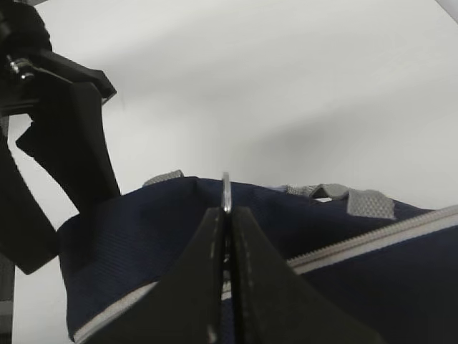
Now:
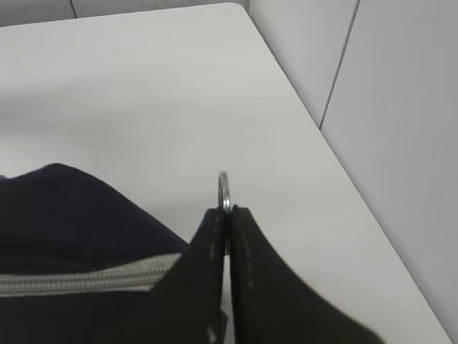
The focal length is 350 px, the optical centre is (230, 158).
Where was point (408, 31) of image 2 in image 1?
out of view
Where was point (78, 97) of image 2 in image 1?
[188, 47]
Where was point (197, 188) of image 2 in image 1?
[339, 128]
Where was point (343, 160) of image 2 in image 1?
out of view
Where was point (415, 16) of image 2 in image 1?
out of view
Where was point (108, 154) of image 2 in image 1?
[236, 104]
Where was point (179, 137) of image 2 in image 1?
[305, 73]
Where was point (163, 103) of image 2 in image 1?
[277, 37]
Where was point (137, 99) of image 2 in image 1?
[247, 38]
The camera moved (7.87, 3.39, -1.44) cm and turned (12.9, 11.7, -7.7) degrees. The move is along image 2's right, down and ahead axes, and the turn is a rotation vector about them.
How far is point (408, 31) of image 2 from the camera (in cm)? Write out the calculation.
Match in image 1: out of view, so can't triangulate
Depth by eye ≈ 30.9 cm
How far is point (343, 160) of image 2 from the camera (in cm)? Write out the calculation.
Match in image 1: out of view, so can't triangulate
Depth by eye ≈ 46.5 cm
